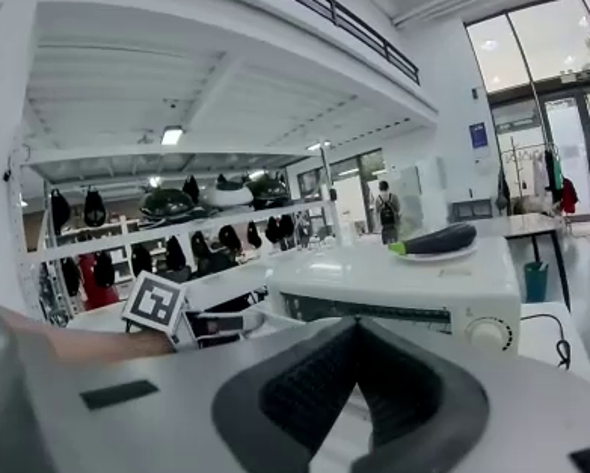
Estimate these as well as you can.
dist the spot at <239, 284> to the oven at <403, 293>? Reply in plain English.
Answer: About 1.33 m, straight-line.
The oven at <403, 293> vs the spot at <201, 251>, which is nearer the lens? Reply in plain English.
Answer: It's the oven at <403, 293>.
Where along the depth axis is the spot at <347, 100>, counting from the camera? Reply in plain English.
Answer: Depth: 2.89 m.
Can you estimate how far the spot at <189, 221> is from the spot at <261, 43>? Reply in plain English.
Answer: Estimated: 1.30 m.
